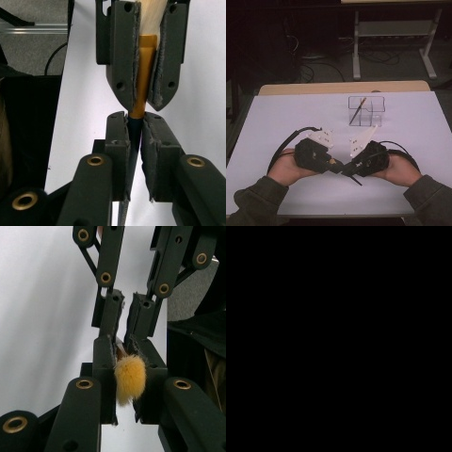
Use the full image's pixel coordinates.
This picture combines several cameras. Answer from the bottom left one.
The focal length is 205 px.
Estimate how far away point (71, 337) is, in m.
0.244
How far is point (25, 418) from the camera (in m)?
0.059
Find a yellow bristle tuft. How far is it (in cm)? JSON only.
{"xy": [130, 377], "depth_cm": 7.3}
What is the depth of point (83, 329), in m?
0.251
